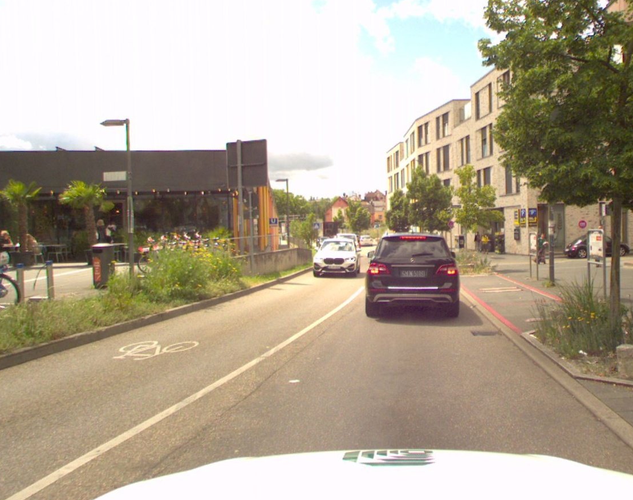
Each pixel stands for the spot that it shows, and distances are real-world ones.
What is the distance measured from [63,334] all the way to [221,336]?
2.28 m

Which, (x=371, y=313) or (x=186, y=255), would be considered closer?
(x=371, y=313)

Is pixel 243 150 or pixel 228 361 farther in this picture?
pixel 243 150

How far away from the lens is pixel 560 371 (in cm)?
611

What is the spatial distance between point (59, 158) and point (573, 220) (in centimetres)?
3090

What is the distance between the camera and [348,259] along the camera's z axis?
908 inches

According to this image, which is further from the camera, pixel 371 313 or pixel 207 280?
pixel 207 280

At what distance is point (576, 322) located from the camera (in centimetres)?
706

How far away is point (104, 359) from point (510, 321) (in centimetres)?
680

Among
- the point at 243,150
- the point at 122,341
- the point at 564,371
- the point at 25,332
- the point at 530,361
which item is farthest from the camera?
the point at 243,150

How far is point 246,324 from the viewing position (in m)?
10.6

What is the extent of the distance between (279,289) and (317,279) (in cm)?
382

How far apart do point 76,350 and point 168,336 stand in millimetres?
1452

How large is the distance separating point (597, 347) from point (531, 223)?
32446mm

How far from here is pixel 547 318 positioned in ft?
25.3

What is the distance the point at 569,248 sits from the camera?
3337cm

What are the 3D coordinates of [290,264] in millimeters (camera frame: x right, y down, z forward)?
(-1078, 687, 26939)

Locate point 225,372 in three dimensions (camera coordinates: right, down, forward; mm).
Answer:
(-1058, 1465, 6918)

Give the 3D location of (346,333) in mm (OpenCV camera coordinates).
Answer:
(589, 1467, 9861)

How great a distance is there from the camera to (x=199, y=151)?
75.9 ft

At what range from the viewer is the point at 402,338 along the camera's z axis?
879cm

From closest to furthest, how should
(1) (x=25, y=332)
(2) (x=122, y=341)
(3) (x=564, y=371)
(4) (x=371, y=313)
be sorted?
(3) (x=564, y=371) → (1) (x=25, y=332) → (2) (x=122, y=341) → (4) (x=371, y=313)

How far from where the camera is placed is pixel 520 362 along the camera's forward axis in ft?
22.6
